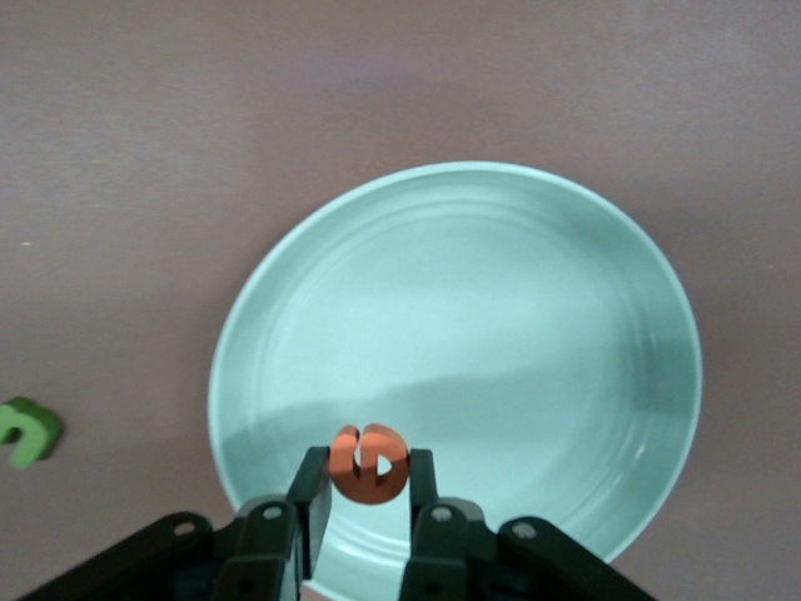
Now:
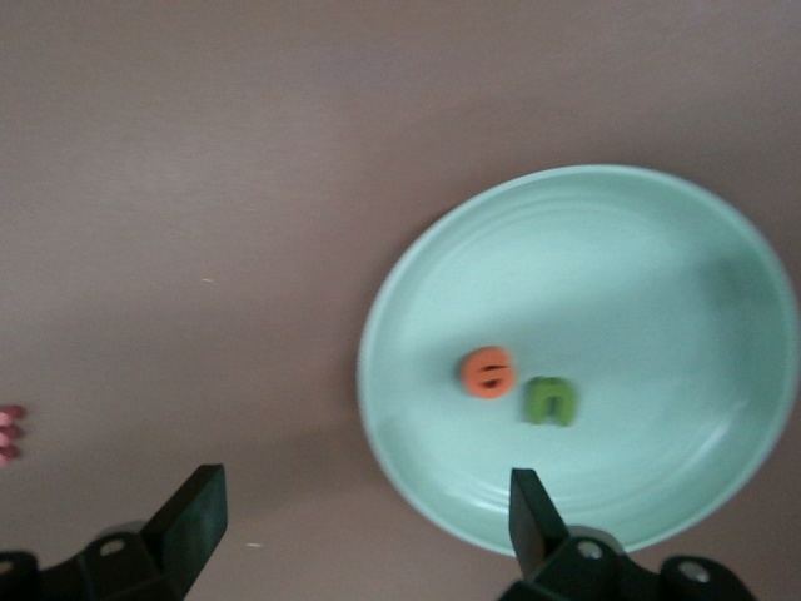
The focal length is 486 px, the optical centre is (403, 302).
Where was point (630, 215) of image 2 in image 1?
[551, 236]
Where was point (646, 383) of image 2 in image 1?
[545, 431]
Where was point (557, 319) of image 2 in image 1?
[456, 345]
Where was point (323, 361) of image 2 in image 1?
[169, 358]
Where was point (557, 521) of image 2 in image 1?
on the gripper
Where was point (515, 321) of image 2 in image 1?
[407, 340]
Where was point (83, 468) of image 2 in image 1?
out of view
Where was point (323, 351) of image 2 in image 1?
[170, 345]
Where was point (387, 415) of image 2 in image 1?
[235, 434]
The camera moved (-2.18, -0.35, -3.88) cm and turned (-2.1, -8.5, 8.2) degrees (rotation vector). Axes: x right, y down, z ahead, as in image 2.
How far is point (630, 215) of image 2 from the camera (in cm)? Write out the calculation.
Match in image 1: (551, 236)
Lens distortion: small
Corrected for the turn = (551, 236) rotated by (2.1, 8.5, -8.2) degrees = (622, 186)
Shift in y = 186 − 215 = -29 px
Pixels from centre = 186 − 302 = -116 px
Depth = (focal length × move down − pixels from centre × move ahead) ÷ shift = (486 × (-0.35) − (-116) × (-3.88)) ÷ (-29) = (-170.1 − 450.08) ÷ (-29) = -620.18 ÷ (-29) = 21.4 cm
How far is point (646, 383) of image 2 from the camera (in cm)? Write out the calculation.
Match in image 1: (545, 431)
Lens distortion: small
Corrected for the turn = (545, 431) rotated by (2.1, 8.5, -8.2) degrees = (643, 391)
Shift in y = 391 − 383 = 8 px, too small to triangulate
Depth by eye ≈ 24.4 cm
